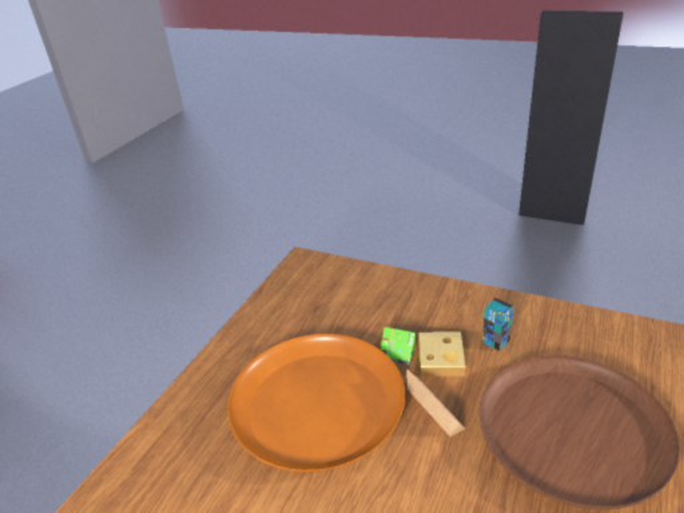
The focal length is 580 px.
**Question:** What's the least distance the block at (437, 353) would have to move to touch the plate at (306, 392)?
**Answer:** 38 mm

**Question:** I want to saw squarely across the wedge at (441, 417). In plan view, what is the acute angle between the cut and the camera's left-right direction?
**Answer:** 26 degrees

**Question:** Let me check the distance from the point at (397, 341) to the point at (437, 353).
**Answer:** 69 mm

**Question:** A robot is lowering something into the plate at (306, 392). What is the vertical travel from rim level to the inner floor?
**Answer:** 23 mm

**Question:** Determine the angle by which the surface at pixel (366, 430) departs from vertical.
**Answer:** 89 degrees

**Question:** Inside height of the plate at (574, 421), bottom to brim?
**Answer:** 20 mm

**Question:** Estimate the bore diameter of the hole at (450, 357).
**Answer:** 24 mm

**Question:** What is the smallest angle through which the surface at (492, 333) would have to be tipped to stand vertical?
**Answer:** 0 degrees

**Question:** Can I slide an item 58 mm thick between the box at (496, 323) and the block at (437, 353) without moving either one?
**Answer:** no

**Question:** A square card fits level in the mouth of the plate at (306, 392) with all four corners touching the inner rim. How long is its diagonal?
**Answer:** 265 mm

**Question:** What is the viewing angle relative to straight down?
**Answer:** 55 degrees

